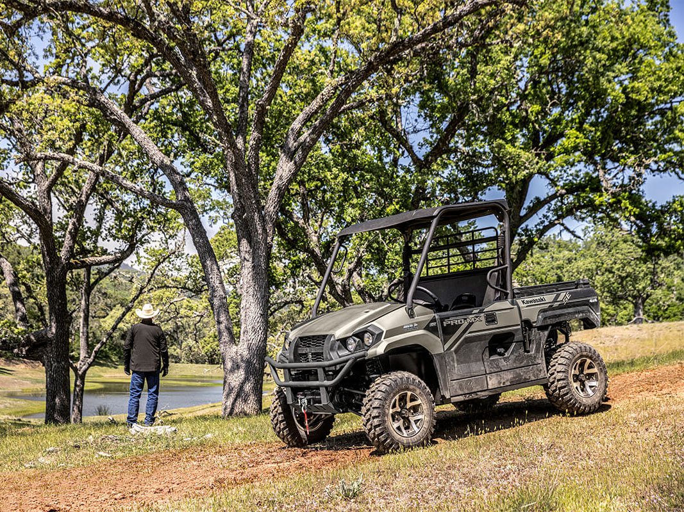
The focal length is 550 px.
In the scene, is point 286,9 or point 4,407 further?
point 4,407

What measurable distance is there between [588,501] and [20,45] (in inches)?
625

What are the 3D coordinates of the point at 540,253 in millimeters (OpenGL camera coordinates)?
(23517, 342, -65438)

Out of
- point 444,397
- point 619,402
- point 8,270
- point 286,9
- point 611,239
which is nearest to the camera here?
point 444,397

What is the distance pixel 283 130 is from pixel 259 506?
1691 centimetres

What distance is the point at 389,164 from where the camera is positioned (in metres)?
20.7

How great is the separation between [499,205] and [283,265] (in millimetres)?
15820

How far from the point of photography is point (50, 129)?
1569 cm

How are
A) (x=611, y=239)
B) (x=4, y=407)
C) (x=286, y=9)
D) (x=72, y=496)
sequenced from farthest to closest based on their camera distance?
(x=611, y=239) > (x=4, y=407) > (x=286, y=9) > (x=72, y=496)

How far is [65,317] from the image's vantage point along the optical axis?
17.2 m

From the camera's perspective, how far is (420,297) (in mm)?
8016

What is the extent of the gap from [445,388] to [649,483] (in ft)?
9.32

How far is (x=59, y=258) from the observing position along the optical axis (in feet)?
56.8

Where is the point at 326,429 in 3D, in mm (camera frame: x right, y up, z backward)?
(-212, -2400, -7602)

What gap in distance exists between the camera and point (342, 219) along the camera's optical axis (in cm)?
2092

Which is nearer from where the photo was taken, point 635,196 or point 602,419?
point 602,419

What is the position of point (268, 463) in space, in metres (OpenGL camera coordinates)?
(-0.89, -2.50, -6.65)

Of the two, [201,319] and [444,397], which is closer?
[444,397]

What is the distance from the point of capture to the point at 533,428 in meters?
6.68

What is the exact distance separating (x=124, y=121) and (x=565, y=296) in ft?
35.3

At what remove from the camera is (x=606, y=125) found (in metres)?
18.9

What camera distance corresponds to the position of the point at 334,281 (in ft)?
61.0

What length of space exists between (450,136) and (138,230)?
499 inches
